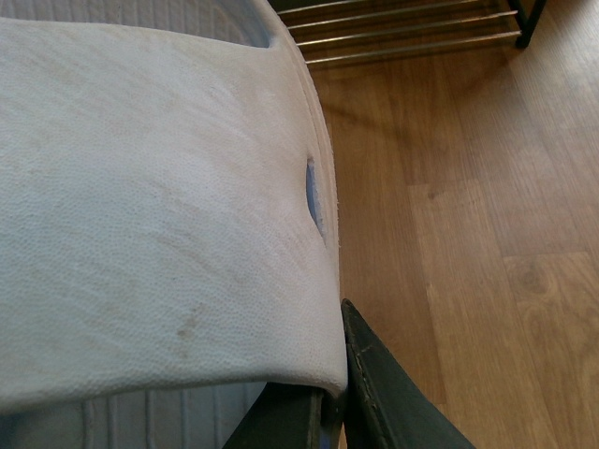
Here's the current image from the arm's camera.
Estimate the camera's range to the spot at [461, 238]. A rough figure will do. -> It's about 51 cm away.
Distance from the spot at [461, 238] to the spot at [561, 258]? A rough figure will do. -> My estimate is 12 cm.
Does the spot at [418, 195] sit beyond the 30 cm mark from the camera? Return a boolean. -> True
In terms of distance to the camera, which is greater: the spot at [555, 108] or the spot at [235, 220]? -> The spot at [555, 108], by depth.
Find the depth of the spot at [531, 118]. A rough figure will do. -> It's about 58 cm away.
